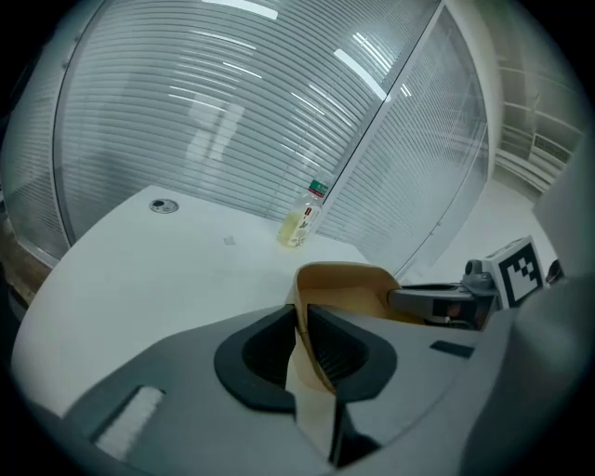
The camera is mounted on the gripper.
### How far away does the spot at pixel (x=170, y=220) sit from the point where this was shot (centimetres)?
21.5 cm, roughly.

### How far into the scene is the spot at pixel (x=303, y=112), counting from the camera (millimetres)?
307 mm from the camera.

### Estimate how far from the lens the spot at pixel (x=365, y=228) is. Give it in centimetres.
Looks like 63.6 cm.

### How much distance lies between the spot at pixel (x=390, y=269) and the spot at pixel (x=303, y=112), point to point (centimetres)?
They're about 117.7 cm apart.

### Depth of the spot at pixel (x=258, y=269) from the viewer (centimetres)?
Around 24.5 cm.

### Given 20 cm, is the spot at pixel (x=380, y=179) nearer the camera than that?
no

